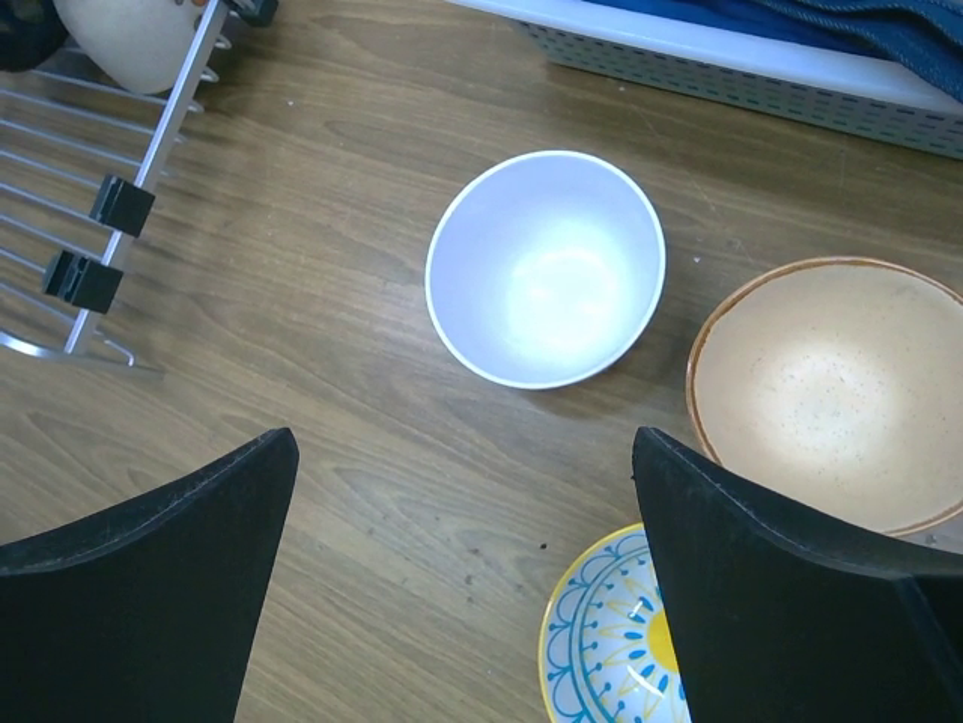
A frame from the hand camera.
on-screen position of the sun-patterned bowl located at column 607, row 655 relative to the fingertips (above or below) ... Below.
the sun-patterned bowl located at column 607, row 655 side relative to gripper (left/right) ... Right.
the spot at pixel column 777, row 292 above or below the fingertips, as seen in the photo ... Above.
